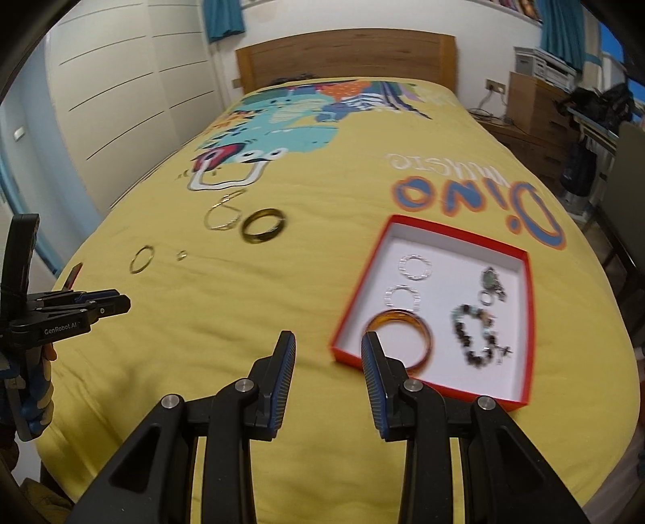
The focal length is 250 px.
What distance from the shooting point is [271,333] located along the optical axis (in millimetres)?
271

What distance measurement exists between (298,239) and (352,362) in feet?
0.671

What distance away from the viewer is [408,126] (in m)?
0.713

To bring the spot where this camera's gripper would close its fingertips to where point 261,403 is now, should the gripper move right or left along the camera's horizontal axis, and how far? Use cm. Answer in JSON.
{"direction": "left", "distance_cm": 2.3}

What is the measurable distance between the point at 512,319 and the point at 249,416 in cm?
30.5

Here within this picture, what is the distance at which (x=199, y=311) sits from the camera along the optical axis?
0.998ft

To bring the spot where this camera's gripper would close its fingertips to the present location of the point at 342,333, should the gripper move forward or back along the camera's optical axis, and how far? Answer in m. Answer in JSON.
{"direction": "forward", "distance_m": 0.120}

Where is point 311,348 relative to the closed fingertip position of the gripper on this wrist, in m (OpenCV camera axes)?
(-0.019, 0.041, 0.125)

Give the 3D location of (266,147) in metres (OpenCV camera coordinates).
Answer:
(-0.180, -0.375, 0.649)

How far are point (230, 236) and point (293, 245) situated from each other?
121 millimetres

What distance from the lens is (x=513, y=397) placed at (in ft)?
0.590

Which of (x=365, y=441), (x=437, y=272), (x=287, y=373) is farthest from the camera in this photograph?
(x=437, y=272)

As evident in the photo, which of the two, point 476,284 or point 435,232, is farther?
point 435,232

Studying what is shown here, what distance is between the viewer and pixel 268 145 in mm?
658

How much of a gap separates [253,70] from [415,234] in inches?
76.60

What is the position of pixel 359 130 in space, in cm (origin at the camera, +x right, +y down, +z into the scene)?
(9.9, -45.2, 68.4)

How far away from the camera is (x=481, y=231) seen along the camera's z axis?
0.332m

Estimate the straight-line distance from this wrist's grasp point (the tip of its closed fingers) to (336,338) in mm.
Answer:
113

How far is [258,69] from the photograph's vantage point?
134.8 centimetres

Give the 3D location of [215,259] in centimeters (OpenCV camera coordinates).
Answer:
(-17.6, -2.4, 36.3)

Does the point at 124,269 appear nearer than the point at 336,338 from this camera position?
No

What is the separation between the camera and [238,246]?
0.374 meters

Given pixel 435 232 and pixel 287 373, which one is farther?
pixel 435 232

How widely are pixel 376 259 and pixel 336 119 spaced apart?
754mm

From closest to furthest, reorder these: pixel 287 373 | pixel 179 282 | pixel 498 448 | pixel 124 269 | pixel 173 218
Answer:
pixel 498 448, pixel 287 373, pixel 179 282, pixel 124 269, pixel 173 218

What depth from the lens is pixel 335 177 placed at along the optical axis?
46.7cm

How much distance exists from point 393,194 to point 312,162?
224mm
